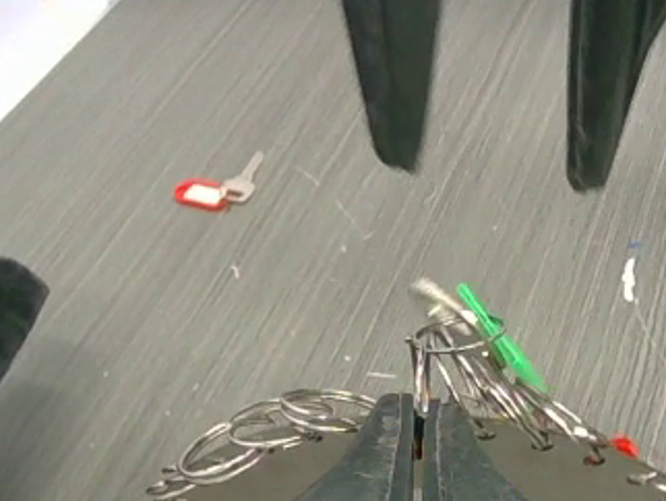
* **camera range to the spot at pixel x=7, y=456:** 48.5 centimeters
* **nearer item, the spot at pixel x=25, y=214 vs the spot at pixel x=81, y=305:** the spot at pixel x=81, y=305
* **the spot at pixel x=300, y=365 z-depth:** 47.2 centimeters
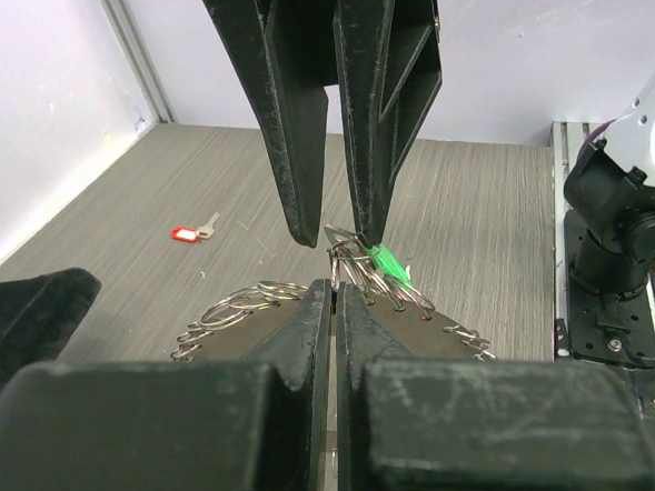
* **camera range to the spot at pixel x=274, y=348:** 8.7 centimeters
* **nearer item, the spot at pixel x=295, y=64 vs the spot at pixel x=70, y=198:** the spot at pixel x=295, y=64
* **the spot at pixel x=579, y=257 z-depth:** 42.5 centimeters
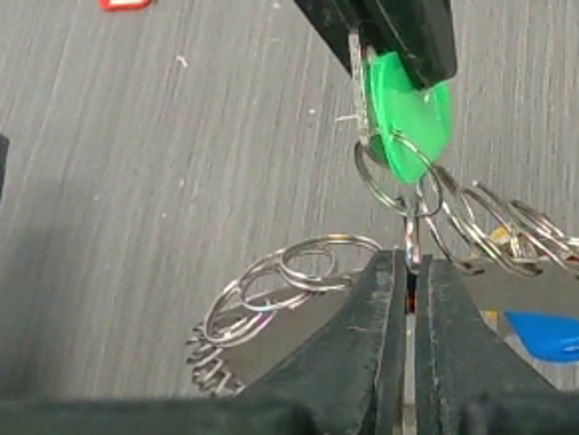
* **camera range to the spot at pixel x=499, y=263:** 14.8 centimeters
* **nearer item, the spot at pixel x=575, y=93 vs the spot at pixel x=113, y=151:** the spot at pixel x=575, y=93
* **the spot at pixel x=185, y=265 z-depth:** 46.4 centimeters
